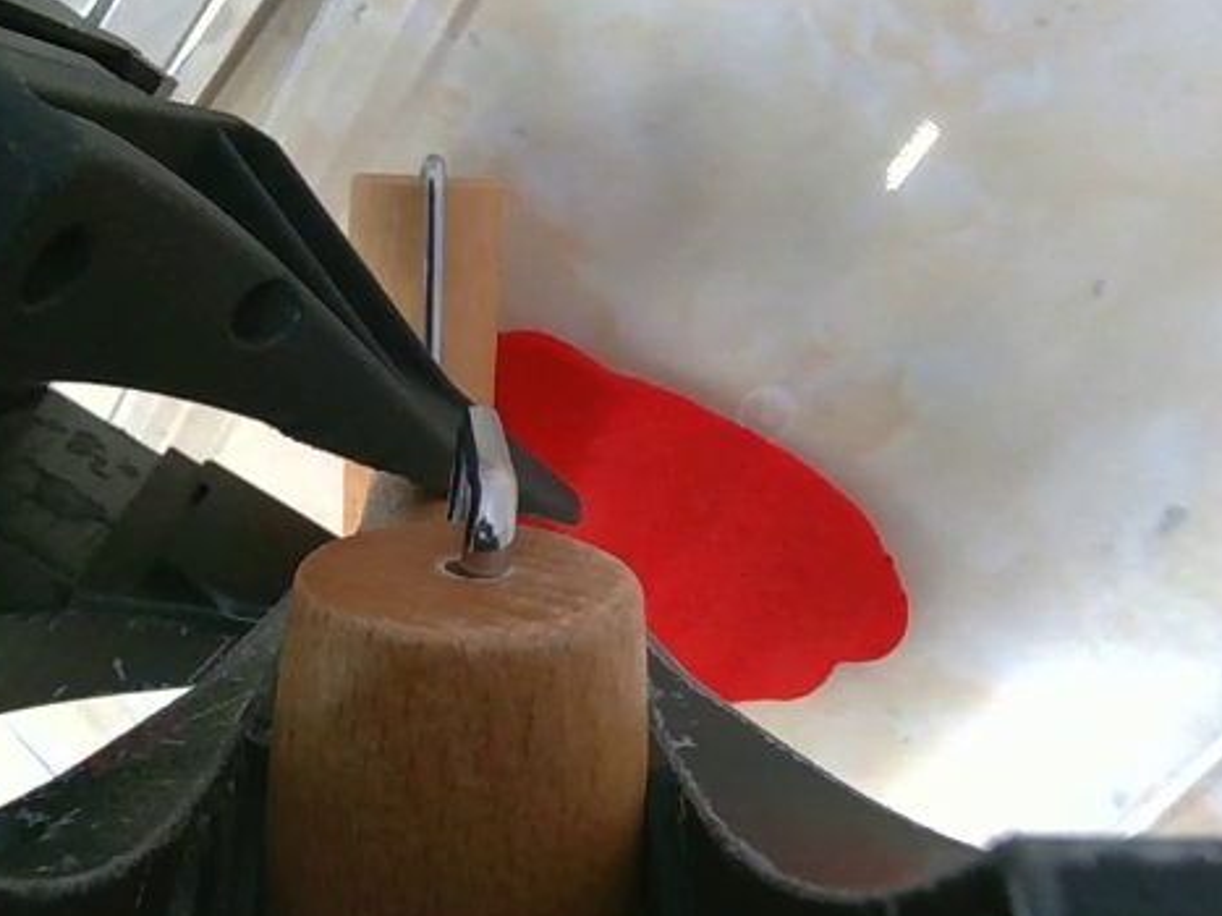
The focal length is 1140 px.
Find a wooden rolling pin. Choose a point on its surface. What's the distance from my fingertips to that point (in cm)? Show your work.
Where the fingertips would meet: pixel (459, 612), depth ≈ 14.9 cm
Wooden rolling pin: pixel (461, 755), depth ≈ 7.4 cm
Ahead = object depth − fingertip depth = 7.4 − 14.9 = -7.5 cm
Right of the fingertips ≈ 0.2 cm
Down from the fingertips ≈ -0.1 cm
Distance = √(ahead² + right² + down²) = √((-7.5)² + 0.2² + (-0.1)²) = 7.5 cm
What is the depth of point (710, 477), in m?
0.23
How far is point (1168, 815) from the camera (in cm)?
21.4
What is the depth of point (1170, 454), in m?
0.20
